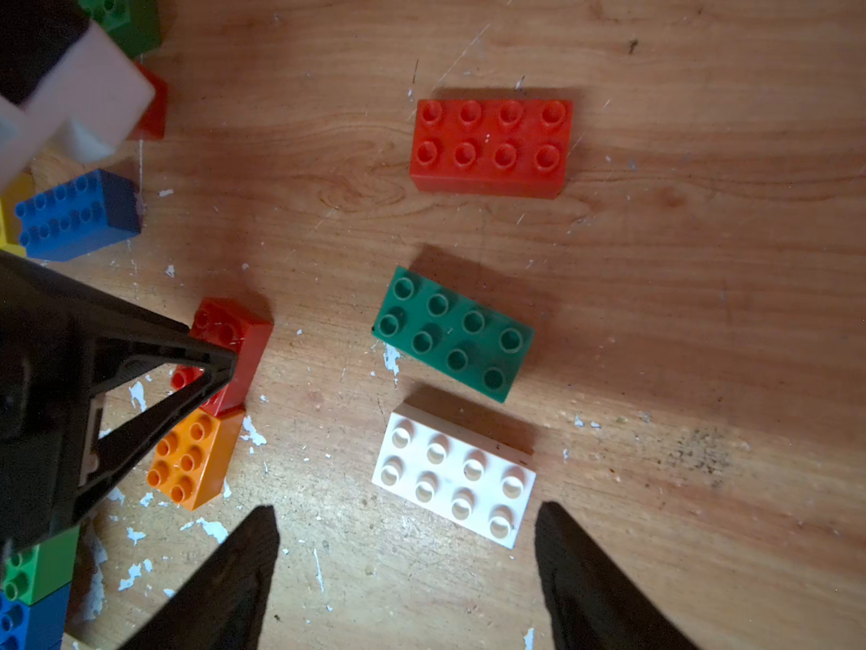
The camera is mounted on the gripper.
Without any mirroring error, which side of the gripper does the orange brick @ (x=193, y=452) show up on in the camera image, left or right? left
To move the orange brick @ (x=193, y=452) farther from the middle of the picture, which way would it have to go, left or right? left
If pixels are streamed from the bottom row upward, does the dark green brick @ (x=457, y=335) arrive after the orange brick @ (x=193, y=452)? yes
